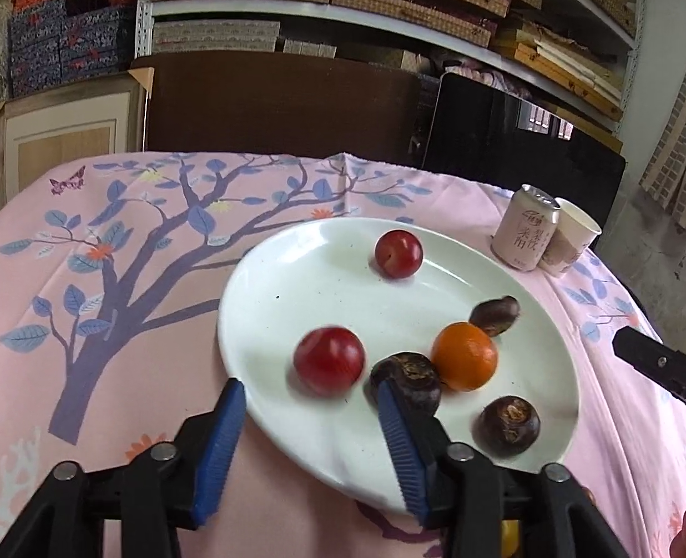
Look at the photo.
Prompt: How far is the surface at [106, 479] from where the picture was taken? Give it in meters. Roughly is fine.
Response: 0.06 meters

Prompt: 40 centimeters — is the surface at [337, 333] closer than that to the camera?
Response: yes

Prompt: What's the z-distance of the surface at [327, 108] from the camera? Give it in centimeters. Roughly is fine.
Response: 95 centimeters

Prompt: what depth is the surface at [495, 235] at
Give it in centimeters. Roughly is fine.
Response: 40 centimeters

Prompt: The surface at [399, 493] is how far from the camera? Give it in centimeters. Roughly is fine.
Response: 13 centimeters

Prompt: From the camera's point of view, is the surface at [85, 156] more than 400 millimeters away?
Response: yes

